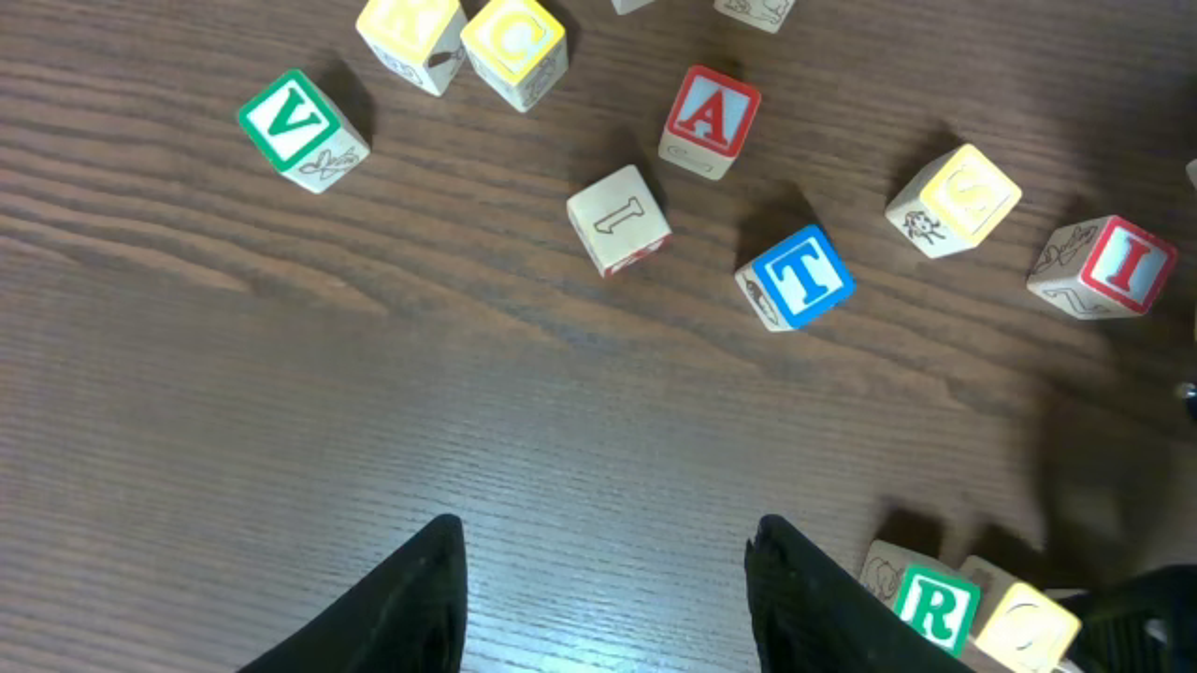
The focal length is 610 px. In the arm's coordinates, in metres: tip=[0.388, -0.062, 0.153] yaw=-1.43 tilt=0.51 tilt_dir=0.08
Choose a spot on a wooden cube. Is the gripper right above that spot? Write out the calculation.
Wooden cube: at (618, 217)
Where the gripper would land: (587, 435)
Error right in the image ≈ 0.010 m
Error up in the image ≈ 0.084 m
Image right, in the arm's axes = (cos(yaw), sin(yaw)) = (cos(-1.43), sin(-1.43)) = (0.140, -0.990)
Image up, in the arm's axes = (-sin(yaw), cos(yaw)) = (0.990, 0.140)
Move = error right × image right + error up × image up = 0.010 × (0.140, -0.990) + 0.084 × (0.990, 0.140) = (0.085, 0.002) m
New position = tip + move = (0.388, -0.062) + (0.085, 0.002) = (0.473, -0.060) m
Length of the move = √(0.085² + 0.002²) = 0.085 m
Lined up (within 0.02 m)? 0.085 ≥ 0.02, so no
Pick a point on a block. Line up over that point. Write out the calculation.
Block: at (296, 128)
Where the gripper would land: (587, 435)
Error right in the image ≈ -0.111 m
Error up in the image ≈ 0.117 m
Image right, in the arm's axes = (cos(yaw), sin(yaw)) = (cos(-1.43), sin(-1.43)) = (0.140, -0.990)
Image up, in the arm's axes = (-sin(yaw), cos(yaw)) = (0.990, 0.140)
Move = error right × image right + error up × image up = -0.111 × (0.140, -0.990) + 0.117 × (0.990, 0.140) = (0.100, 0.126) m
New position = tip + move = (0.388, -0.062) + (0.100, 0.126) = (0.488, 0.064) m
Length of the move = √(0.100² + 0.126²) = 0.161 m
Lined up before the move (within 0.02 m)? 0.161 ≥ 0.02, so no
